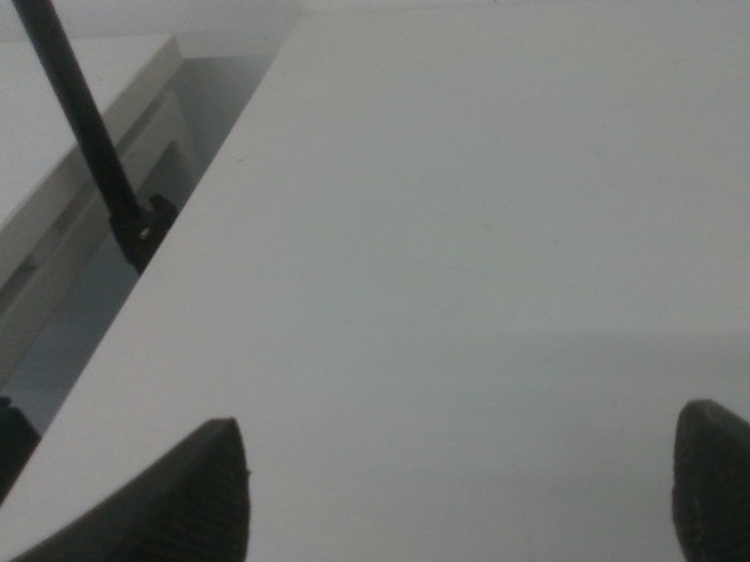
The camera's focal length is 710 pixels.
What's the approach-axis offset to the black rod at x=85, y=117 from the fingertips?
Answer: The black rod at x=85, y=117: 13.2 in.
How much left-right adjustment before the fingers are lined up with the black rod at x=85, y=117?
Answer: I'd say 8.5 in left.
